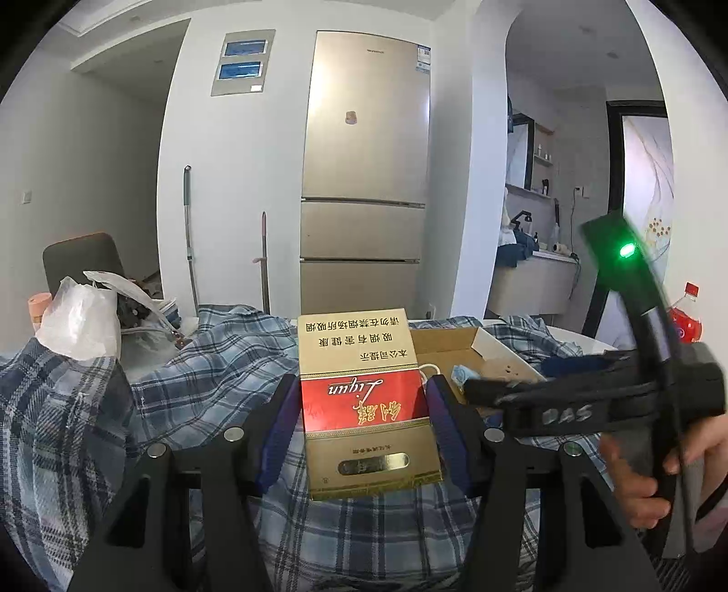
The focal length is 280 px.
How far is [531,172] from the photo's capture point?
65.84 inches

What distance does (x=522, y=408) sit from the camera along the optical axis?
0.12m

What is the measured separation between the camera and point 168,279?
144.4 cm

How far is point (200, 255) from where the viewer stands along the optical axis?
1.45m

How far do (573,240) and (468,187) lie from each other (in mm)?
1209

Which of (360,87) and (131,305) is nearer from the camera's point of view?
(131,305)

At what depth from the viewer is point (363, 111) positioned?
0.94 m

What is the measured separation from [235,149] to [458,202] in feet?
4.18

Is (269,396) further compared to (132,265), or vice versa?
(132,265)

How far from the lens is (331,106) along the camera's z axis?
902 millimetres

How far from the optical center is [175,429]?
201 mm

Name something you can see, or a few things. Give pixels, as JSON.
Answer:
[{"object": "white plastic bag", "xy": [82, 319]}, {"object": "red soda bottle", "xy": [687, 314]}]

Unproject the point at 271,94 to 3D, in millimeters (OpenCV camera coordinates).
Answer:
(-532, -1229, 1201)

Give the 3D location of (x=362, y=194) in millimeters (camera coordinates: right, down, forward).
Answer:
(-7, -455, 1069)

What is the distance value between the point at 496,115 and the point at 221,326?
5.075 ft

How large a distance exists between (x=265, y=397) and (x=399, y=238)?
101.4 centimetres

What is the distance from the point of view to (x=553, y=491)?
0.171ft

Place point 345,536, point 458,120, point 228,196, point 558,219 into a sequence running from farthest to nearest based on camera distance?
point 558,219 > point 228,196 > point 458,120 > point 345,536
